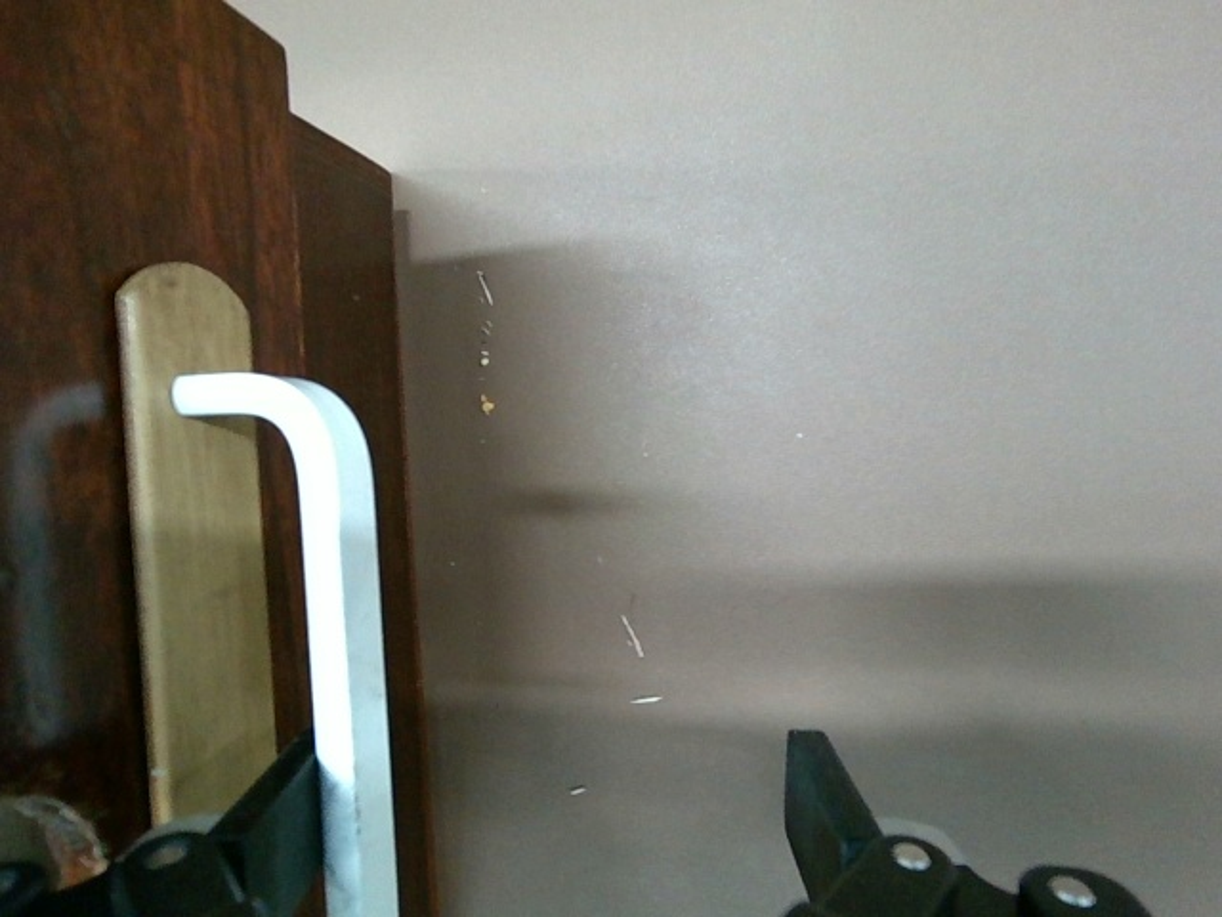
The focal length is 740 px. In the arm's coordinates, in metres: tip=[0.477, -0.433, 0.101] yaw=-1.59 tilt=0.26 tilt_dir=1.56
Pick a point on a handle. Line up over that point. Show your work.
Handle: pixel (308, 411)
Where the gripper would land: (667, 610)
Gap right in the image ≈ -0.033 m
Gap up in the image ≈ 0.075 m
Image right, in the arm's axes = (cos(yaw), sin(yaw)) = (cos(-1.59), sin(-1.59)) = (-0.019, -1.000)
Image up, in the arm's axes = (-sin(yaw), cos(yaw)) = (1.000, -0.019)
Move = gap right × image right + gap up × image up = -0.033 × (-0.019, -1.000) + 0.075 × (1.000, -0.019) = (0.076, 0.032) m
Target = tip + move = (0.477, -0.433) + (0.076, 0.032) = (0.553, -0.401) m
Length of the move = √(0.076² + 0.032²) = 0.082 m
Lined up already (within 0.02 m)? 0.082 ≥ 0.02, so no
